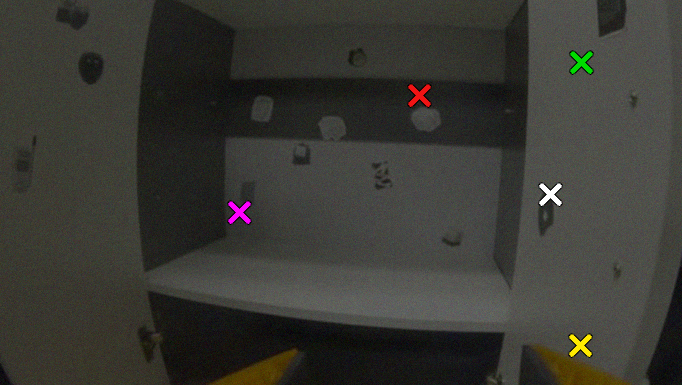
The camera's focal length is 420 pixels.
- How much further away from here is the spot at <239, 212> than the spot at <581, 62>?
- 52.3 centimeters.
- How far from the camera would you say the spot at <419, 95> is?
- 64.1 centimeters.
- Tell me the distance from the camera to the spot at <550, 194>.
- 30.6 centimeters.
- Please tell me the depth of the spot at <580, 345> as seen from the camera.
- 21.5 centimeters.
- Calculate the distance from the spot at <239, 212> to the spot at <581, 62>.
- 64.7 centimeters.
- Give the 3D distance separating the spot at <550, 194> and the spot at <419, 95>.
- 38.3 centimeters.
